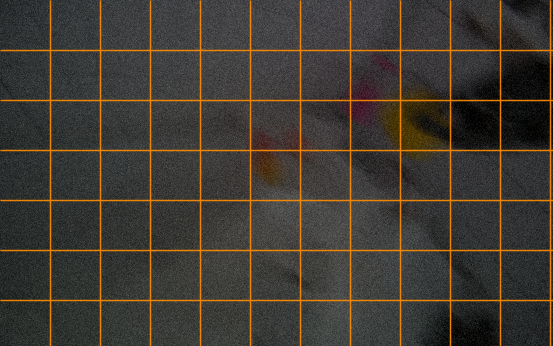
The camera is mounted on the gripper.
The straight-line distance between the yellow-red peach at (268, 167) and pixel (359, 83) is 58 cm.
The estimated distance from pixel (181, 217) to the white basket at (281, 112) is 36 cm.
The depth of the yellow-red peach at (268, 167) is 48 cm.
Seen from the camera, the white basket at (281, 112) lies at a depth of 56 cm.
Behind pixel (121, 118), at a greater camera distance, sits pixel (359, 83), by 35 cm.
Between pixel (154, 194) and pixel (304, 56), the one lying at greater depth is pixel (304, 56).
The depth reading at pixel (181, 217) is 40 cm.
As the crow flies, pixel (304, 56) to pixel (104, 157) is 56 cm.
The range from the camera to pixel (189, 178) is 45 cm.
